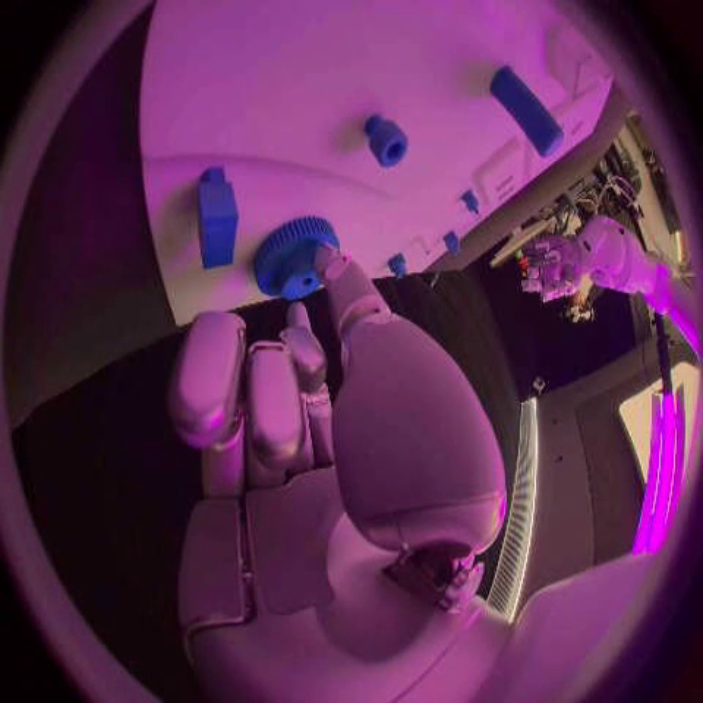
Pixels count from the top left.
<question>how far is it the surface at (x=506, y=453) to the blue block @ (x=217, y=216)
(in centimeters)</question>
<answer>About 210 cm.</answer>
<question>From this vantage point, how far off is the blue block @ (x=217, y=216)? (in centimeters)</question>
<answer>About 5 cm.</answer>
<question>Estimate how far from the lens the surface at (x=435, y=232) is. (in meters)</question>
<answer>About 0.22 m.</answer>
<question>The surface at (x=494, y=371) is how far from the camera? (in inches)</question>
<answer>About 61 in.</answer>
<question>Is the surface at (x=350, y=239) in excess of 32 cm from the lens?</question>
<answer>Nope.</answer>
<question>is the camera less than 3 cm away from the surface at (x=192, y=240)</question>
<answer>Nope.</answer>
